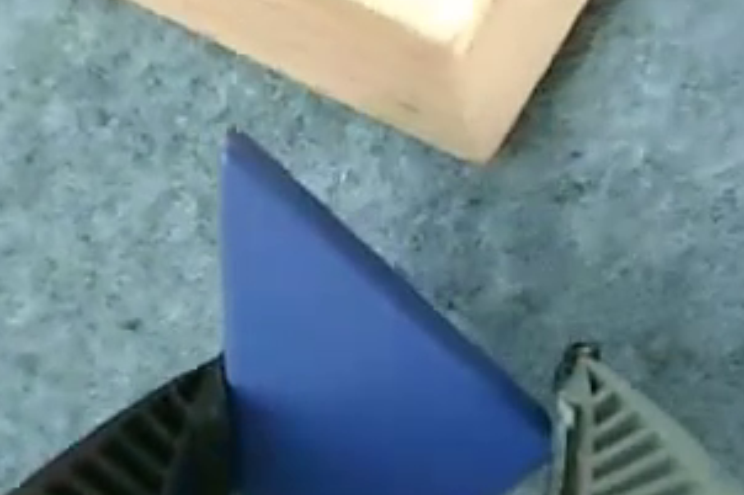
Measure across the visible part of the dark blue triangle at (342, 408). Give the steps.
Actual span ≈ 3.2 cm
Opposite edges: (235, 414), (528, 399)
Apparent span = √((528 − 235)² + (414 − 399)²) = 293 px
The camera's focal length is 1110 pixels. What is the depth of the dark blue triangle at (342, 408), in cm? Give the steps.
Distance from the camera = focal length × actual span / apparent span = 1110 × 3.2 / 293 = 12.1 cm
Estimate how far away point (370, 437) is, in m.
0.121
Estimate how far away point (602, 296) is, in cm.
15.0
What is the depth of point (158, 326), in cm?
15.4
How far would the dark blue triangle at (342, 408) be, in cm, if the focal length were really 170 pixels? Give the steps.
Distance from the camera = focal length × actual span / apparent span = 170 × 3.2 / 293 = 1.9 cm
